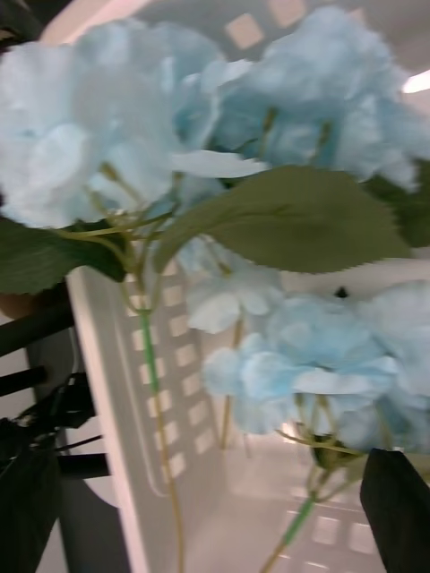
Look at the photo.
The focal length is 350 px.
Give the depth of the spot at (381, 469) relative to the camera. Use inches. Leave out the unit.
3.7

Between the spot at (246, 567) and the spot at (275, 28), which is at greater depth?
spot at (246, 567)

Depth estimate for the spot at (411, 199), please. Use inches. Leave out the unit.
8.1

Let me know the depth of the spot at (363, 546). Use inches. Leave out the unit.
9.0

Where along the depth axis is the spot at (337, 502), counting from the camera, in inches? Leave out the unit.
10.4

